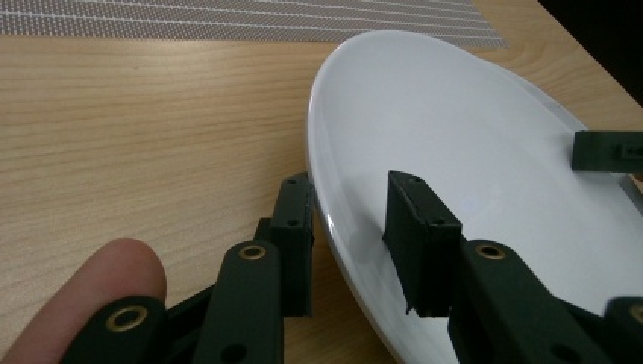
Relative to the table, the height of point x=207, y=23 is zero centimetres.
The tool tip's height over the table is four centimetres.
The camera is twelve centimetres above the table.
